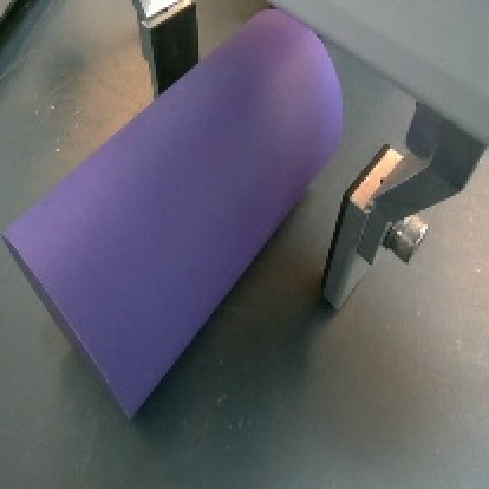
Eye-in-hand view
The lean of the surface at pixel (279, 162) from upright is 31°.
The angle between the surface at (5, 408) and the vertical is 90°.
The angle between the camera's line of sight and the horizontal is 53°.
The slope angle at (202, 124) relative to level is 8°.
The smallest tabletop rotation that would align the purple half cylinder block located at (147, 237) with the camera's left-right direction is 50°.
